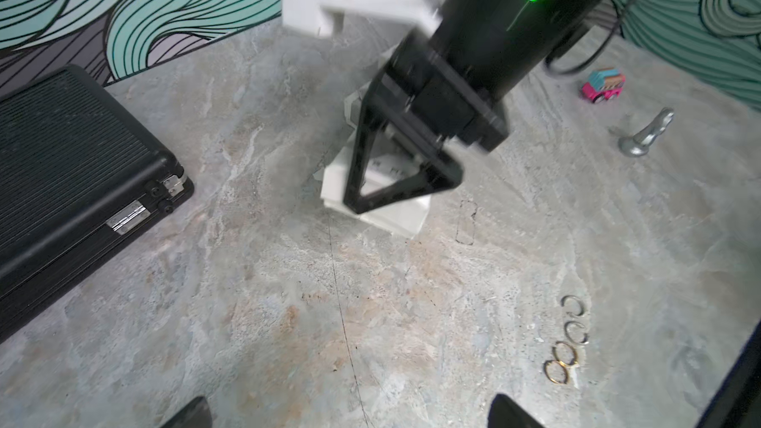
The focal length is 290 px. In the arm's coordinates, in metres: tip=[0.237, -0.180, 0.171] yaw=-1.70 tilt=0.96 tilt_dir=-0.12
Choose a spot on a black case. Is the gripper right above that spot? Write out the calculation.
Black case: at (65, 179)
Going straight down, the gripper lands at: (352, 404)
Error right in the picture: about -0.272 m
Error up in the picture: about 0.177 m
Picture right, in the arm's axes = (cos(yaw), sin(yaw)) = (cos(-1.70), sin(-1.70)) = (-0.129, -0.992)
Picture up, in the arm's axes = (-sin(yaw), cos(yaw)) = (0.992, -0.129)
Move = error right * picture right + error up * picture up = -0.272 * (-0.129, -0.992) + 0.177 * (0.992, -0.129) = (0.211, 0.247) m
Goal = tip + move = (0.237, -0.180) + (0.211, 0.247) = (0.448, 0.067) m
Length of the move = sqrt(0.211^2 + 0.247^2) = 0.325 m
Lined up (within 0.02 m)? 0.325 >= 0.02, so no
